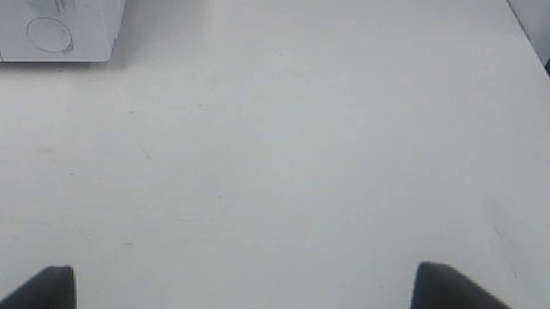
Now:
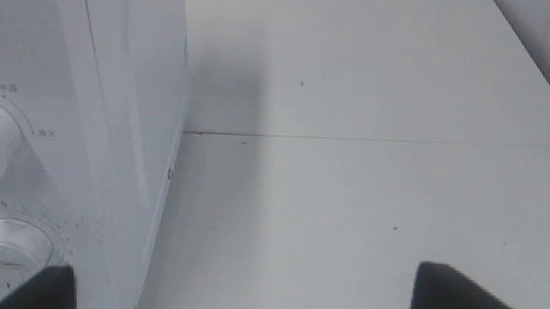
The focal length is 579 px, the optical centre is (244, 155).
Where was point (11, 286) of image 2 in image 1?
[28, 0]
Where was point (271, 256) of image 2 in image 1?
[214, 14]
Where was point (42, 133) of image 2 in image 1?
out of view
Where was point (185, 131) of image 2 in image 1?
out of view
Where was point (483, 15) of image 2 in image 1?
out of view
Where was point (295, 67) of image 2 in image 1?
out of view
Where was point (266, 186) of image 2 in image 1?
out of view
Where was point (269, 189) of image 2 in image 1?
out of view
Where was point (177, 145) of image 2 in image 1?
out of view
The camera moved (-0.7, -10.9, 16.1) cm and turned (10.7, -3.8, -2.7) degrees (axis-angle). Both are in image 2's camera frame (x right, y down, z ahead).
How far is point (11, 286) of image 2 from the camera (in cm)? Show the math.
Same point in image 1: (28, 0)
Lens distortion: small
With the camera's turn undone = (28, 0) rotated by (-10.7, 3.8, 2.7) degrees = (82, 105)
Parallax in y = 105 - 286 = -181 px
Pixels from centre = 105 - 155 = -50 px
Depth = (focal length * move down - pixels from centre * move ahead) / parallax = (579 * (-10.9) - (-50) * 16.1) / (-181) = (-6311.1 - (-805)) / (-181) = -5506.1 / (-181) = 30.4 cm
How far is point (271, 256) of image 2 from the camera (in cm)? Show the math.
Same point in image 1: (214, 14)
Lens distortion: small
With the camera's turn undone = (214, 14) rotated by (-10.7, 3.8, 2.7) degrees = (257, 125)
Parallax in y = 125 - 256 = -131 px
Pixels from centre = 125 - 155 = -30 px
Depth = (focal length * move down - pixels from centre * move ahead) / parallax = (579 * (-10.9) - (-30) * 16.1) / (-131) = (-6311.1 - (-483)) / (-131) = -5828.1 / (-131) = 44.5 cm
